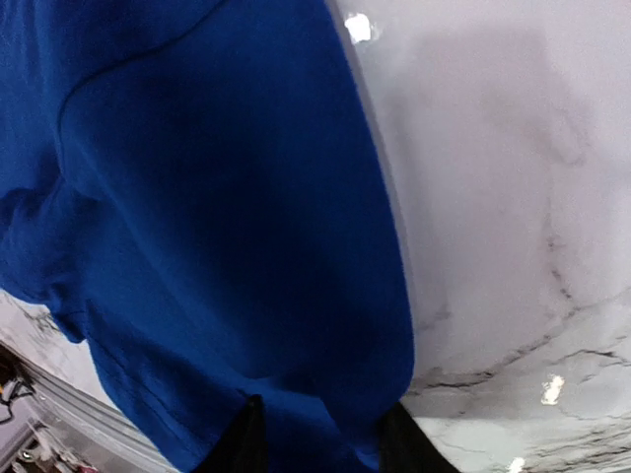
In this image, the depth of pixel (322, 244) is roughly 73 mm.
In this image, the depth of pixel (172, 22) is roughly 56 mm.
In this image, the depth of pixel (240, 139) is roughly 66 mm.
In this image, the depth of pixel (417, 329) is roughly 79 mm.
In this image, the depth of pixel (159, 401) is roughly 121 mm.
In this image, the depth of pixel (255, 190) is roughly 70 mm.
